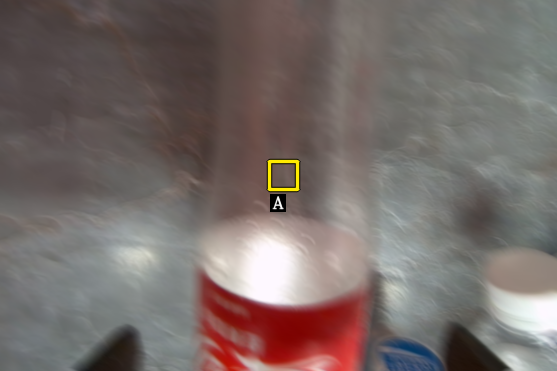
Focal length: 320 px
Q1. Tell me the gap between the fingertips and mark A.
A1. 2.7 inches.

